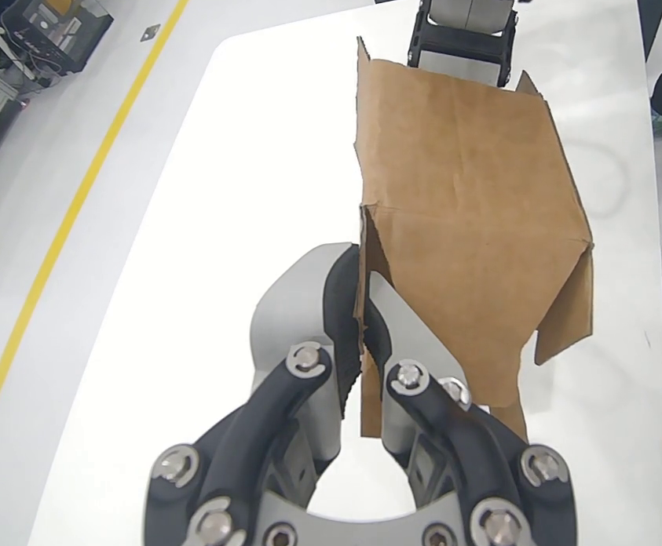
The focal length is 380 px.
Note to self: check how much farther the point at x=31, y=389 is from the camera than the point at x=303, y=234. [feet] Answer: About 3.6 feet
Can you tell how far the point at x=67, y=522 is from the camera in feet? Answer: About 1.4 feet
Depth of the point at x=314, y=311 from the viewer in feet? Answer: About 0.3 feet
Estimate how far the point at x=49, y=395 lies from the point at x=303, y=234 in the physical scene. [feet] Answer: About 5.1 feet
